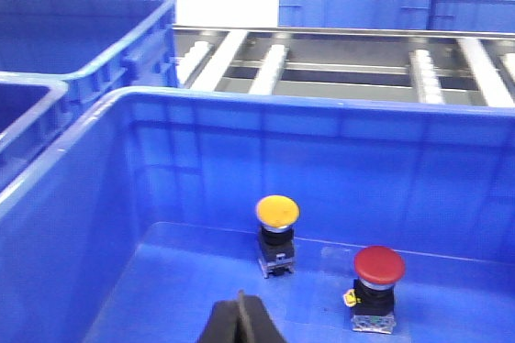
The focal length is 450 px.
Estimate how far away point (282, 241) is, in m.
0.42
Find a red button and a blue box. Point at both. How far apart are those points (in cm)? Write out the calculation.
Red button: pixel (380, 265), depth ≈ 35.7 cm
Blue box: pixel (367, 14), depth ≈ 131.9 cm
Offset across the image ≈ 67.1 cm
Depth offset = 131.9 − 35.7 = 96.2 cm
Distance = √(offset across the image² + depth offset²) = √(67.1² + 96.2²) = 117.3 cm
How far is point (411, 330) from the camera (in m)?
0.40
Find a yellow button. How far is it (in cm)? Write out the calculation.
Pixel: (278, 211)
Edge pixels: (256, 211), (298, 211)
Size in pixels = 298 − 256 = 42 px
Actual size ≈ 3.8 cm
Distance from the camera = focal length × actual size / size in pixels = 450 × 3.8 / 42 = 40.7 cm
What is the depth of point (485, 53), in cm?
88.3
